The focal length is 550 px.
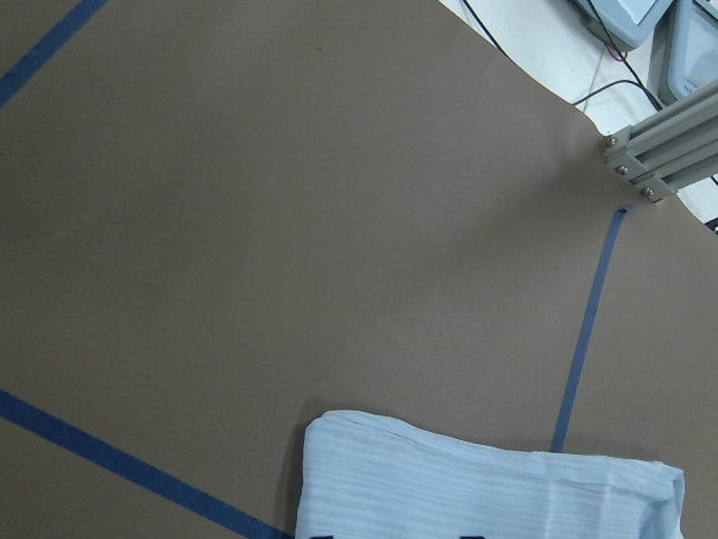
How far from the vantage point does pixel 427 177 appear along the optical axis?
39.1 centimetres

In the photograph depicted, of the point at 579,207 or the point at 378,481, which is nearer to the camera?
the point at 378,481

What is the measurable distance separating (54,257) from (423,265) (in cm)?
21.7

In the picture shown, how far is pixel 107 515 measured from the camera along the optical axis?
0.255 meters

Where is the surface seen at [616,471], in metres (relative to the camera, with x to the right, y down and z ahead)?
(0.183, 0.144, 0.392)

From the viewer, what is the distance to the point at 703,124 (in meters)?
0.412

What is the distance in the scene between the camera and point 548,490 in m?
0.363

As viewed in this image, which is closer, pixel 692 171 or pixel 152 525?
pixel 152 525

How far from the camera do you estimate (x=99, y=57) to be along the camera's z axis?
12.25 inches

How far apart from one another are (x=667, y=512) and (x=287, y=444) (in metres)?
0.297

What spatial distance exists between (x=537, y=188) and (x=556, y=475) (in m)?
0.212

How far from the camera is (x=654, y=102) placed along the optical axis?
0.680 metres

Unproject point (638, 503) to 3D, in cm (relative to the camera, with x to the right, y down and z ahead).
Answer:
(20.0, 16.7, 39.3)

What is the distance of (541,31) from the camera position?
0.661 meters

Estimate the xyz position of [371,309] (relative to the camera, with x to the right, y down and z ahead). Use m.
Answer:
(0.008, 0.025, 0.344)

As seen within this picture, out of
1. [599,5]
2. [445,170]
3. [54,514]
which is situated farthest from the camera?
[599,5]

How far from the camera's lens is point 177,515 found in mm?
267

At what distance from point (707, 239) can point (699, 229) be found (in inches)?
0.55

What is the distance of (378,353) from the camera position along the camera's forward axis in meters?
0.337

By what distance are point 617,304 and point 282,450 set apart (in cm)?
29.5

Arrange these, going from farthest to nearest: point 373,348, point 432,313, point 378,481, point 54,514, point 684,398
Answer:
point 684,398
point 432,313
point 373,348
point 378,481
point 54,514

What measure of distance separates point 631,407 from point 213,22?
1.320ft

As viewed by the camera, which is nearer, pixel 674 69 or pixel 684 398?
pixel 684 398
